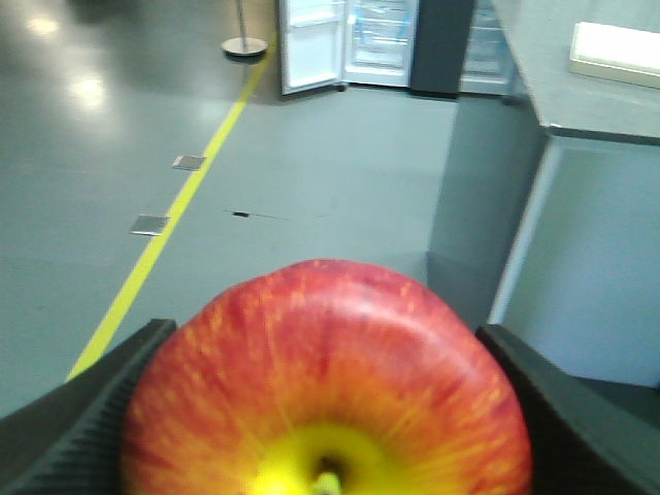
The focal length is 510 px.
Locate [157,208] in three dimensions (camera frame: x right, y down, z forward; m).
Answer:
(-0.680, -0.090, 2.032)

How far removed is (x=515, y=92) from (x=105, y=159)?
6.404 feet

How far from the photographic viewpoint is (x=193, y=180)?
2.187 metres

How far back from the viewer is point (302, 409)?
0.267ft

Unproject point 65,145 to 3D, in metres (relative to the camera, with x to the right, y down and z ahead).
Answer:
(-1.217, -0.397, 2.377)

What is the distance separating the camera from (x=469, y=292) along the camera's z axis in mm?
1088

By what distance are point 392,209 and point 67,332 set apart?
48.60 inches

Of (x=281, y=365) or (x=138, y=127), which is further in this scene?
(x=138, y=127)

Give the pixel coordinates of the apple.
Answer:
(324,382)

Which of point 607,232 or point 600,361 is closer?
point 607,232

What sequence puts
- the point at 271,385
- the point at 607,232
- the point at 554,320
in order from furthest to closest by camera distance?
the point at 554,320 > the point at 607,232 > the point at 271,385

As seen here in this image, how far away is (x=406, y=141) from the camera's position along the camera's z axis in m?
2.487

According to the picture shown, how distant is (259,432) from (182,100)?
2890 millimetres

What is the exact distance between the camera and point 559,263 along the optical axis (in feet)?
3.184

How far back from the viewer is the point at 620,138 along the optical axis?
689 millimetres

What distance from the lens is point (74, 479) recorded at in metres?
0.072

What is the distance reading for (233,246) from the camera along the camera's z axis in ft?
6.130

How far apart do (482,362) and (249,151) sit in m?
2.370
